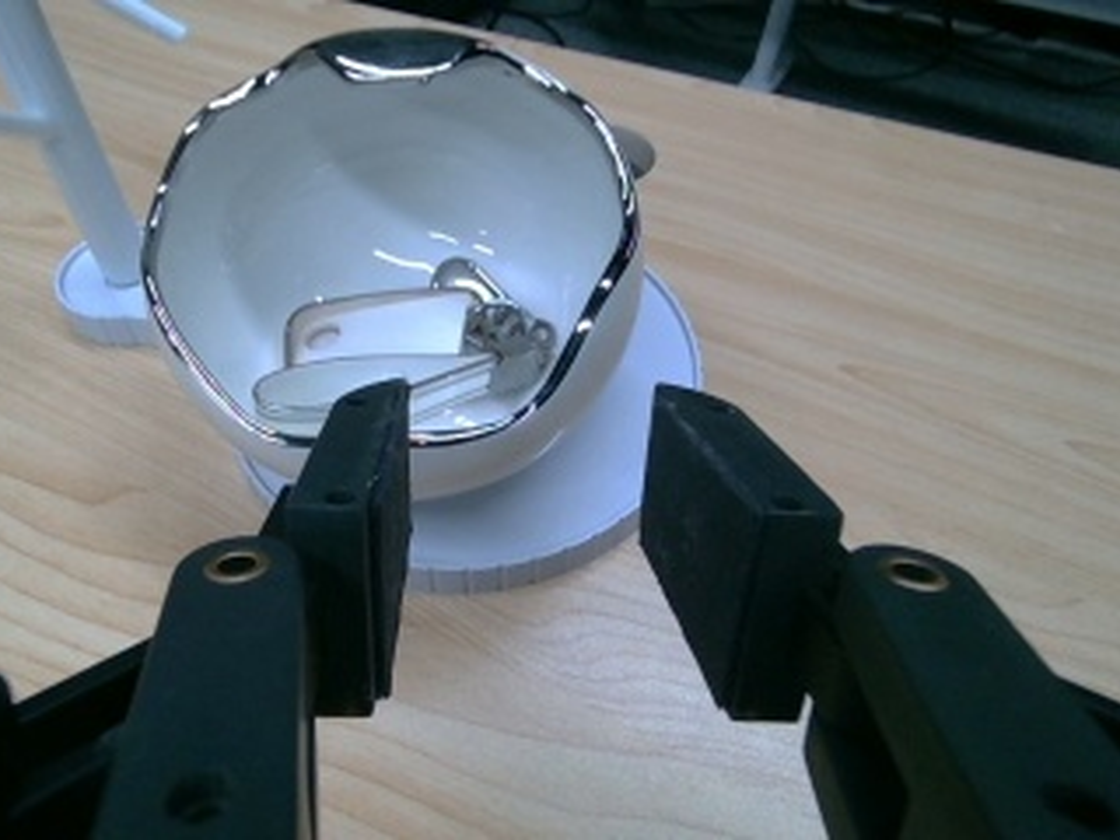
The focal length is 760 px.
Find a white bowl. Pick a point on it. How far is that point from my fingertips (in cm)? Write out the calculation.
Where the fingertips would meet: at (527, 464), depth ≈ 11.2 cm
White bowl: at (400, 155), depth ≈ 25.3 cm
Ahead = object depth − fingertip depth = 25.3 − 11.2 = 14.1 cm
Right of the fingertips ≈ -3.1 cm
Down from the fingertips ≈ -9.4 cm
Total distance = √(ahead² + right² + down²) = √(14.1² + (-3.1)² + (-9.4)²) = 17.2 cm
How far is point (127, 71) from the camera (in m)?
0.431
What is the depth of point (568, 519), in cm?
23.1
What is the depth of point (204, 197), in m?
0.222
